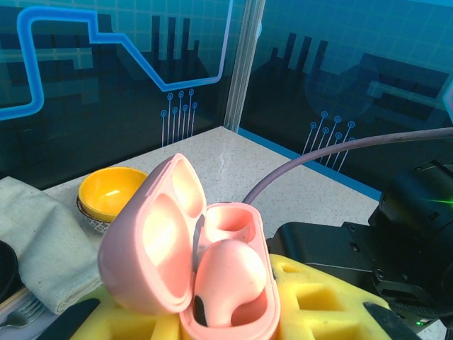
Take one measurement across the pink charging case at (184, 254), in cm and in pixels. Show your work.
Physical size ≈ 3.9 cm
Endpoints: (123, 208), (277, 323)
Apparent size = √((277 - 123)² + (323 - 208)²) = 192 px
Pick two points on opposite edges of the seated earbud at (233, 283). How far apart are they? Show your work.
Physical size ≈ 1.5 cm
Endpoints: (195, 283), (265, 283)
Apparent size = 265 - 195 = 70 px
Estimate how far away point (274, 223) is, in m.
0.53
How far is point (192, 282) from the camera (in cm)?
6.2
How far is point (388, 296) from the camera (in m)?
0.17
